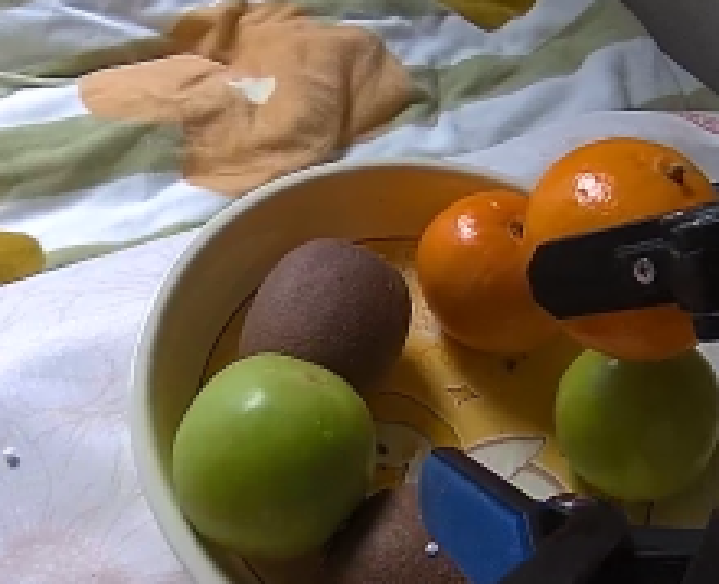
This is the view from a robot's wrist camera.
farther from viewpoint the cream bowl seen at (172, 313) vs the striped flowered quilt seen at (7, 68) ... striped flowered quilt
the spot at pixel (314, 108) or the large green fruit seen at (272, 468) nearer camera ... large green fruit seen at (272, 468)
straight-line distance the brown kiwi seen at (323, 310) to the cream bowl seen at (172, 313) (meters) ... 0.046
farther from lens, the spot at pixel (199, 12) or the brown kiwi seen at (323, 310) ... spot at pixel (199, 12)
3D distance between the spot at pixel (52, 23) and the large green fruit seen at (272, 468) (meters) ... 0.577
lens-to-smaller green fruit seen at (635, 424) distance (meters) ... 0.217
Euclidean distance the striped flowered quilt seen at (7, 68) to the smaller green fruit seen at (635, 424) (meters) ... 0.604
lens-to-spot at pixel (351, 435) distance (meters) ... 0.200
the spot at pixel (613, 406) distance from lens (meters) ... 0.219
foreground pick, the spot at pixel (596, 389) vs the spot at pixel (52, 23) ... spot at pixel (596, 389)
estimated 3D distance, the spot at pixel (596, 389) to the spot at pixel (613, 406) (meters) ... 0.008
